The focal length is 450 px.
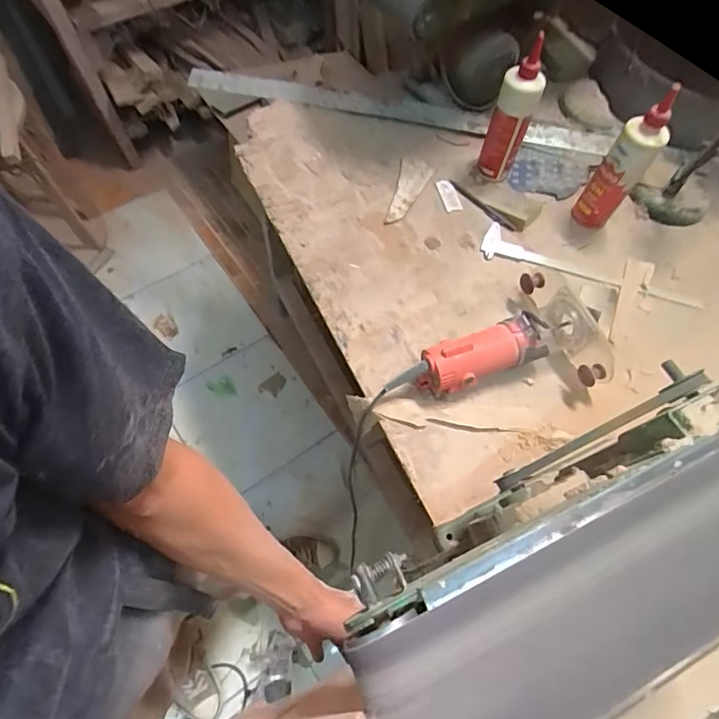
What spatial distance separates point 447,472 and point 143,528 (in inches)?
15.61

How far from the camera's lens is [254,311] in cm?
150.1

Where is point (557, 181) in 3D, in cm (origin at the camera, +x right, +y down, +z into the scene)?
(38.2, -34.5, 87.3)

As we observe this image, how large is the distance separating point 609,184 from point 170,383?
29.55 inches

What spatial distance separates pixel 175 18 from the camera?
1286 millimetres

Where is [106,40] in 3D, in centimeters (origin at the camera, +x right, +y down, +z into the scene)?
(-71.5, -90.2, 127.5)

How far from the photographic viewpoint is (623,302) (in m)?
0.76

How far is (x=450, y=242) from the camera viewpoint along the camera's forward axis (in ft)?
2.62

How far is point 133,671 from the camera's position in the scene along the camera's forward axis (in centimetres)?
40.6

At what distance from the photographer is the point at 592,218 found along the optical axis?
815 mm

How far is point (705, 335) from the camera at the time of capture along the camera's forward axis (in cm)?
71.3

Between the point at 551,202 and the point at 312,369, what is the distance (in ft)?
2.72

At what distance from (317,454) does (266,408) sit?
0.702ft

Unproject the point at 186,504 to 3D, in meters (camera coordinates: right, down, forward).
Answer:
(-0.148, 0.124, 0.385)

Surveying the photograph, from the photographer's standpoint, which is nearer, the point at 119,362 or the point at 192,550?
the point at 119,362

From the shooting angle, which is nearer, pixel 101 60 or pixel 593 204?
pixel 593 204

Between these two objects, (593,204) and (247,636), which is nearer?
(593,204)

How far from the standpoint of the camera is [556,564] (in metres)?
0.33

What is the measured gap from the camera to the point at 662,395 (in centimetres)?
43.2

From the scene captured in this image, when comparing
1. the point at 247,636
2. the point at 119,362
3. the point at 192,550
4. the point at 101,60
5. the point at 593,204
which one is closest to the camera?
the point at 119,362

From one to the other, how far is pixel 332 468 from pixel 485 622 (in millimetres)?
1029

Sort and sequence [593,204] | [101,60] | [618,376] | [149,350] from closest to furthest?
[149,350], [618,376], [593,204], [101,60]

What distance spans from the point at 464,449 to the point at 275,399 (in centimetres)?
86.2
